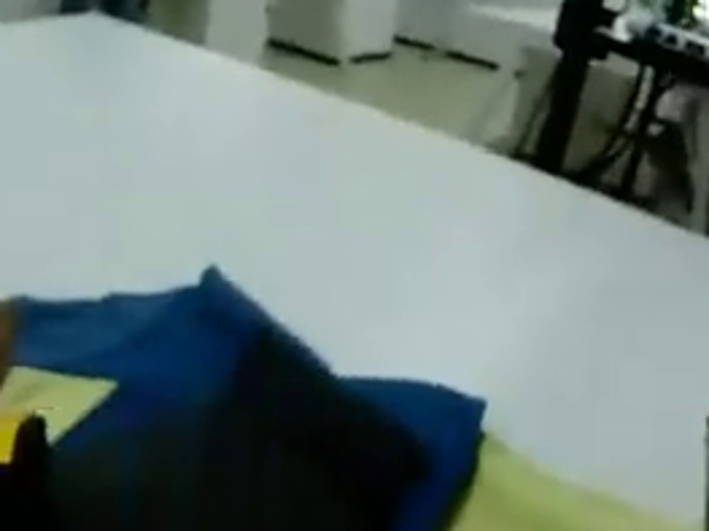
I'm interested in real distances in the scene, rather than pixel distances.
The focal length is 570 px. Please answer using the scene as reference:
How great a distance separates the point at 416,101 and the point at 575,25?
2.96 meters

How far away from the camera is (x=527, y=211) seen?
413 mm

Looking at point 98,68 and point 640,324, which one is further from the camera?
point 98,68

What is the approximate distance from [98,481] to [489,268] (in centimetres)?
24.8

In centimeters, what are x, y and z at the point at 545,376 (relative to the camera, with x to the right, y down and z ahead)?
(9.0, 5.5, 26.0)

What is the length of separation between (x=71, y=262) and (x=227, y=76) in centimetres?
38.8

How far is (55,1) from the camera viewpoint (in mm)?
1898

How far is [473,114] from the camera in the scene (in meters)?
3.37

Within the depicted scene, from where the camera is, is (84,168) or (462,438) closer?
(462,438)

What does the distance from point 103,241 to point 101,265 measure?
0.02m

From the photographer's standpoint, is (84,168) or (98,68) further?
(98,68)

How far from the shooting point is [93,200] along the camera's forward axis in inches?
13.21

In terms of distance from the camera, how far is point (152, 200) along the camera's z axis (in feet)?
1.15

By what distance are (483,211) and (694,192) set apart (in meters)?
1.62

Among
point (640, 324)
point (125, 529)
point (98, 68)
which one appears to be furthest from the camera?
point (98, 68)

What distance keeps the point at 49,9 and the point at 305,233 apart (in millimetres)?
2183

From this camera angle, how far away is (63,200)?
33.0cm

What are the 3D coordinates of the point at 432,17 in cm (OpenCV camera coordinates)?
(69.2, -218.5, 470.9)

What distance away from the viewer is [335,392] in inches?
7.82

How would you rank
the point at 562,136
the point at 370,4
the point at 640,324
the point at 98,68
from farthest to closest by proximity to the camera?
the point at 370,4, the point at 562,136, the point at 98,68, the point at 640,324

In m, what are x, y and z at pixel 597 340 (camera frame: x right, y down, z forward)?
(0.129, 0.043, 0.287)

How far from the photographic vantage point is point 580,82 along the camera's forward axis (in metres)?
0.62

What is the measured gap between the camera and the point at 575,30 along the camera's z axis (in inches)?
22.91
